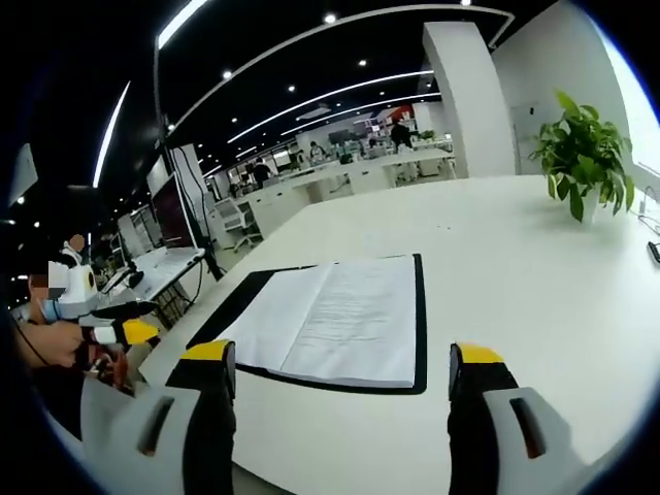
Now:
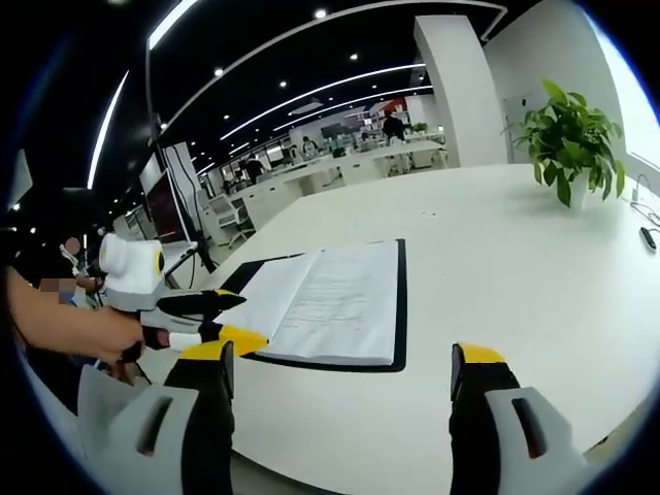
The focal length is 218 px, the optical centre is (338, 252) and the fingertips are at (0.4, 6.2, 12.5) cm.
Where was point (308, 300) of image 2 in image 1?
[324, 318]
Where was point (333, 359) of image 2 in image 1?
[353, 381]
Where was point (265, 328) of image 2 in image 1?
[278, 345]
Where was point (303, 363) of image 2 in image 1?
[321, 384]
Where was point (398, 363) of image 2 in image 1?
[419, 385]
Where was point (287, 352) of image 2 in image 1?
[303, 372]
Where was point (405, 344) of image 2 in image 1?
[426, 366]
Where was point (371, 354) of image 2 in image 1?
[394, 377]
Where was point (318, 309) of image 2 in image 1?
[334, 328]
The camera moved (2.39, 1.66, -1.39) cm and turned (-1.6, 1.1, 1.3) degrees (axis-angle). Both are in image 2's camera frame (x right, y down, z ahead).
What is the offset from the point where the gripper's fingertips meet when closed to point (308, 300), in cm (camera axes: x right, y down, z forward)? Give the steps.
Match in image 1: (324, 318)
Lens distortion: small
Without the rotation = (324, 318) rotated by (1.6, -1.1, -1.3) degrees = (321, 312)
Parallax in x = 321 - 308 = 13 px
Pixels from centre = 321 - 338 = -17 px
Depth = (focal length × move right - pixels from centre × move ahead) / parallax = (218 × 2.39 - (-17) × (-1.39)) / 13 = (521.02 - 23.63) / 13 = 497.39 / 13 = 38.3 cm
Right of the camera ≈ -5.4 cm
Down from the camera ≈ 8.6 cm
From the fingertips = (right, down, depth) - fingertips = (-5.4, 8.6, 38.3) - (0.4, 6.2, 12.5) = (-5.8, 2.4, 25.8) cm
Between the fingers? no
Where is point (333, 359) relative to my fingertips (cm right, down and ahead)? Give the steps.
Match in image 1: (353, 381)
Lens distortion: too large to triangulate
Estimated depth ≈ 25.6 cm
Right of the camera ≈ -0.7 cm
Down from the camera ≈ 13.7 cm
From the fingertips = (right, down, depth) - fingertips = (-0.7, 13.7, 25.6) - (0.4, 6.2, 12.5) = (-1.1, 7.5, 13.1) cm
Between the fingers? no
